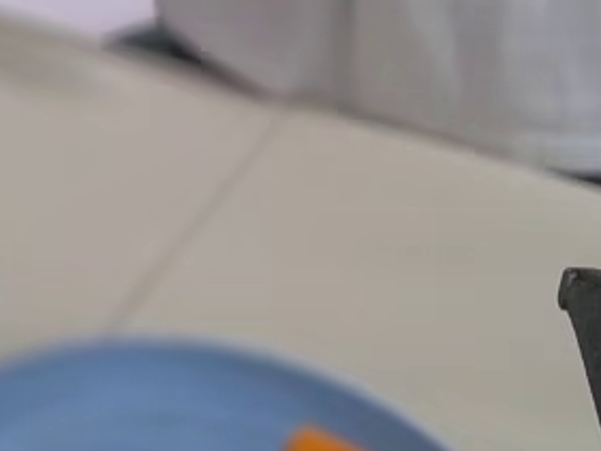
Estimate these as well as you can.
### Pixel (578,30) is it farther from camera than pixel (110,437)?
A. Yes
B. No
A

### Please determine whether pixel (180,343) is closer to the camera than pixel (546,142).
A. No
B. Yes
B

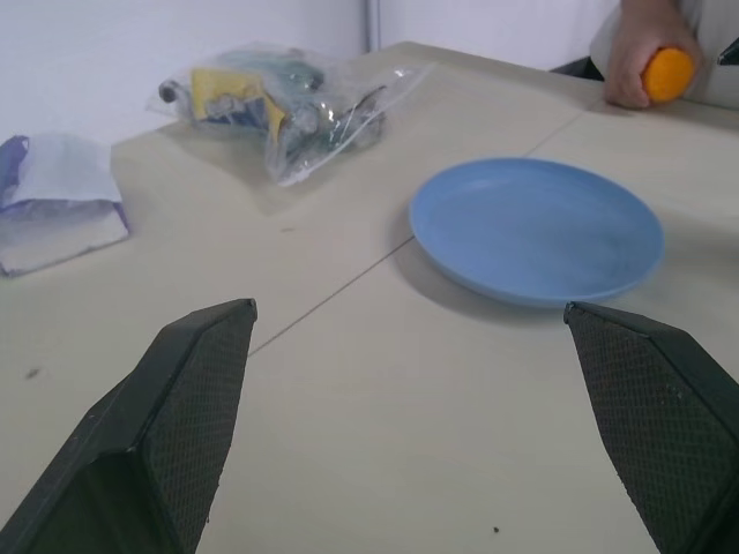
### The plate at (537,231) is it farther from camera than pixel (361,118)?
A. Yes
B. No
B

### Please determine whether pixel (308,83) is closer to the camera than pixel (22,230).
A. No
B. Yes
A

